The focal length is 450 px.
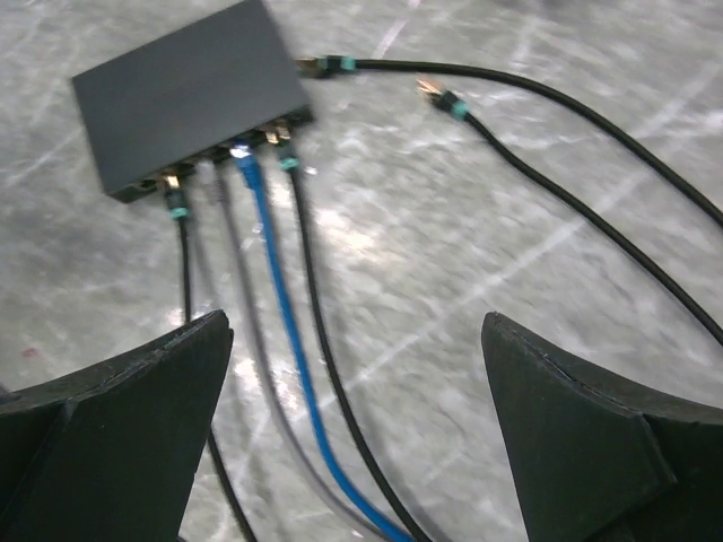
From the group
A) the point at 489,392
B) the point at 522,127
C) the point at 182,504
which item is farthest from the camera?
the point at 522,127

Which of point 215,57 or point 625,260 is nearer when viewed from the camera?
point 625,260

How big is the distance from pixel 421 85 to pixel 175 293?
234 millimetres

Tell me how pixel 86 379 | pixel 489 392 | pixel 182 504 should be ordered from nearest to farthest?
1. pixel 86 379
2. pixel 182 504
3. pixel 489 392

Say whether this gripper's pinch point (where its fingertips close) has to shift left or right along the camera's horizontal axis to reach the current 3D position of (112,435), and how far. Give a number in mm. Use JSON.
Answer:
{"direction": "left", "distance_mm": 44}

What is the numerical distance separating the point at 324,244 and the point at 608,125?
212 mm

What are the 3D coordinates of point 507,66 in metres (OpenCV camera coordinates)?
(0.101, -0.148, 0.323)

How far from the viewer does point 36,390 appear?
0.275ft

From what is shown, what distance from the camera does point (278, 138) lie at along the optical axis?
31.1 cm

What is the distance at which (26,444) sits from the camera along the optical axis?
63 millimetres

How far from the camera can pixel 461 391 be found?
0.287 metres

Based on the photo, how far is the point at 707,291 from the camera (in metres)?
0.282

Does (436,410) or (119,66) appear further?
(119,66)

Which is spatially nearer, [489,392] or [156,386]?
[156,386]

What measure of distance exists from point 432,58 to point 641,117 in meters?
0.153

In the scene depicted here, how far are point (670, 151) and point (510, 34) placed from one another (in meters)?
0.140

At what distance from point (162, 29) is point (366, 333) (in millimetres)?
296

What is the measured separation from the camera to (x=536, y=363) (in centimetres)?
10.2

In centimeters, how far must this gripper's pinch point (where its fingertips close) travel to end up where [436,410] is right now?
16.3

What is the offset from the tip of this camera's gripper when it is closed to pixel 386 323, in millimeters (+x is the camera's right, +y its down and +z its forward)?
(17, 18, 150)

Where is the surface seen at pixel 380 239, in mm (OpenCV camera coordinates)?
(7, -20, 310)

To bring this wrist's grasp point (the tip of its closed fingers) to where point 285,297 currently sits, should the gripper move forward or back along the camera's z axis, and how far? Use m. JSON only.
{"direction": "forward", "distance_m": 0.154}

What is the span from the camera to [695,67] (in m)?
0.308

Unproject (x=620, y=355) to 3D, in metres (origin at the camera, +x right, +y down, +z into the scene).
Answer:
(0.160, 0.055, 0.281)

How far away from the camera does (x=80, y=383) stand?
8.6cm

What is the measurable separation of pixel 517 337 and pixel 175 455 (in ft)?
0.305

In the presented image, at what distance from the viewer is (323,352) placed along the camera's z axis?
0.920 feet
